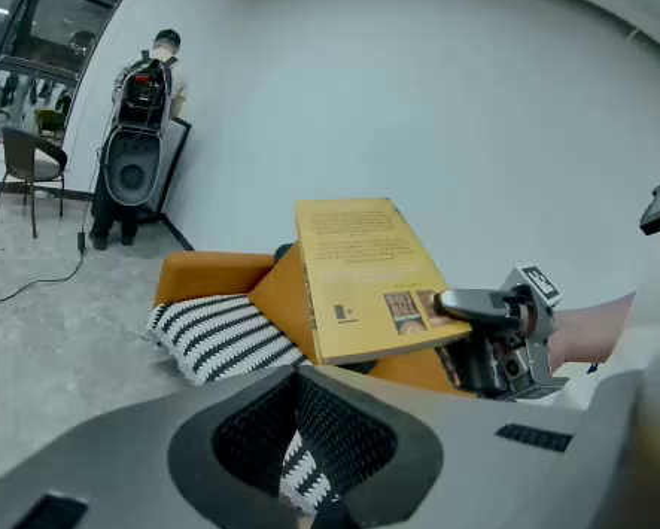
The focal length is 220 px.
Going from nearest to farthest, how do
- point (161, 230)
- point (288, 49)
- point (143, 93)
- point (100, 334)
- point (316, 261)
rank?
point (316, 261), point (100, 334), point (143, 93), point (288, 49), point (161, 230)

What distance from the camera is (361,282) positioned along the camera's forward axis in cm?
24.8

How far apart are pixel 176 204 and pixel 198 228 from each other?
47.3 centimetres

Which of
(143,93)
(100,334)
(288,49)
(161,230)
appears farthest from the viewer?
(161,230)

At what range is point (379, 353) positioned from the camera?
20.3 cm

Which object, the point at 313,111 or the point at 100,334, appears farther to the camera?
the point at 313,111

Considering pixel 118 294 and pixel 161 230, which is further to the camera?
pixel 161 230

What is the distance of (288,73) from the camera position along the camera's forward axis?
120.7cm

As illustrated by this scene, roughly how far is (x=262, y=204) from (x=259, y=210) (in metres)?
0.043

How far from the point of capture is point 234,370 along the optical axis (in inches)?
23.26

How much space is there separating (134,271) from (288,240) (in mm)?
1022

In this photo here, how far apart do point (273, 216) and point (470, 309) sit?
120.0 centimetres

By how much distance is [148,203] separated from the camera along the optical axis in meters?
1.684

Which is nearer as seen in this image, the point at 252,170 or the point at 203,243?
the point at 252,170

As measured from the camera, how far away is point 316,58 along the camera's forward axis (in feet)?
3.675

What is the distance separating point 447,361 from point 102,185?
5.773ft

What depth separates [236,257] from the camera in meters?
0.902

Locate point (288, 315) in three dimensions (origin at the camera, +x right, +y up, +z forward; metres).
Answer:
(-0.161, -0.202, 0.863)

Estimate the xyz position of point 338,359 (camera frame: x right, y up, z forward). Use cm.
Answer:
(0.9, -8.5, 19.3)

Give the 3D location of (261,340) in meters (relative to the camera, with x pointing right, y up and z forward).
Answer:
(-0.242, -0.278, 0.764)

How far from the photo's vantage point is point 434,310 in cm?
23.3

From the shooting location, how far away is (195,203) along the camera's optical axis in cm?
159.2

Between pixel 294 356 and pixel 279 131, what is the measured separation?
1.270 metres
